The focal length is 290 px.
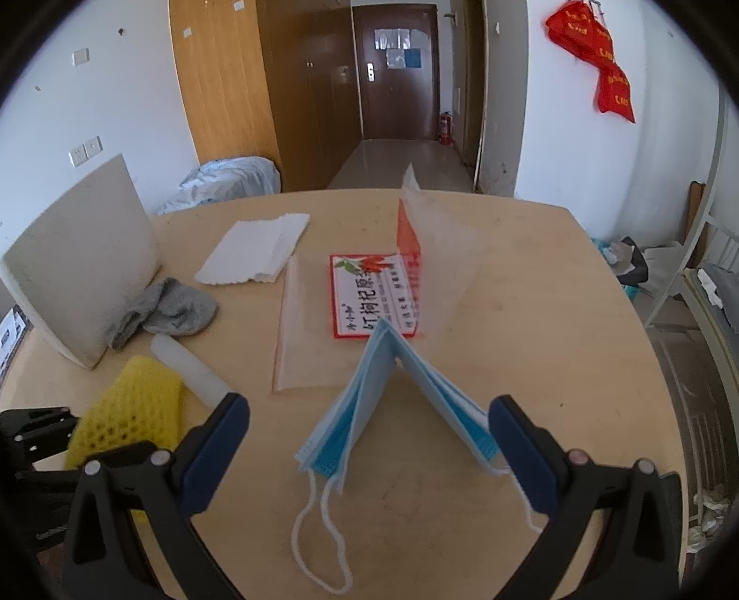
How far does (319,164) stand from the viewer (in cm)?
203.8

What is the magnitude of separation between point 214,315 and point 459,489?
227 mm

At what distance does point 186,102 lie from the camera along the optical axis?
1138 mm

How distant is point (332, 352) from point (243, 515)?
0.122m

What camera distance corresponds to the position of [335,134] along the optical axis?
2327 millimetres

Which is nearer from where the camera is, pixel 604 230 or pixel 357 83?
pixel 604 230

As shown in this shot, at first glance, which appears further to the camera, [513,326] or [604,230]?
[604,230]

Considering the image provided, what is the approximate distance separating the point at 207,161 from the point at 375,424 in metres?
1.898

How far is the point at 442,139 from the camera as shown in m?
3.121

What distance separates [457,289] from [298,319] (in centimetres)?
12.3

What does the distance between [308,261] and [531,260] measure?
0.718 ft

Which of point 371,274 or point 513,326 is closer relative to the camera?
point 513,326

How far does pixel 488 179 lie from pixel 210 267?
1.916m

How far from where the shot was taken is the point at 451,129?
118.67 inches

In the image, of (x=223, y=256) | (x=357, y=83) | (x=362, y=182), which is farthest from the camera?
(x=357, y=83)

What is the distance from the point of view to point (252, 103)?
118.3 centimetres

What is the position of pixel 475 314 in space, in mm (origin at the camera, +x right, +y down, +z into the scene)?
(80, 11, 208)

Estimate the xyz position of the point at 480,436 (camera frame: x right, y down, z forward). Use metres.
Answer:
(0.056, 0.068, 0.125)

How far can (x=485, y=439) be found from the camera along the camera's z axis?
0.409 ft

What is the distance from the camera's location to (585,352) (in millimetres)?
173

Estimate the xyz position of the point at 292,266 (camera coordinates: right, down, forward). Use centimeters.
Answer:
(-7.2, -3.2, 26.4)

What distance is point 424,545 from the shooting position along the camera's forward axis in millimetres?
101

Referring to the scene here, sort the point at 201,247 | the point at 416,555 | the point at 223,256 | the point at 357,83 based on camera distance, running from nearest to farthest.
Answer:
the point at 416,555 → the point at 223,256 → the point at 201,247 → the point at 357,83
